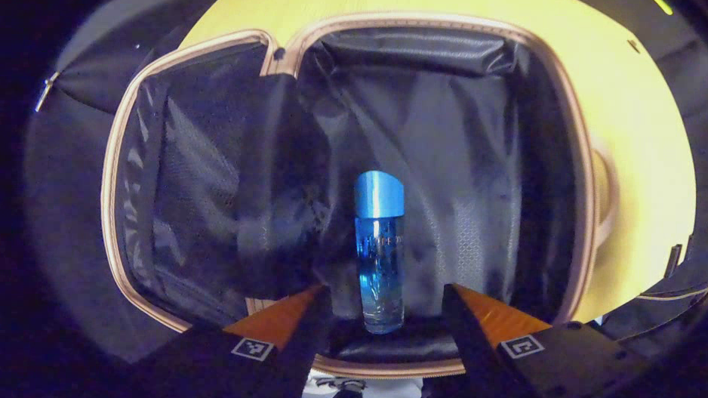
Are the camera and the point at [307, 100] more than 30 cm apart? Return a boolean.
False
Camera-to-point at [437, 249] range?
Approximately 20.9 cm.
Find the distance between the point at [437, 134] and the camera.
Approximately 20.6 cm.
Find the depth of the point at [506, 145].
Approximately 19.4 cm.
From where this photo was taken, how far away is the point at [475, 107]?
Approximately 19.8 cm.
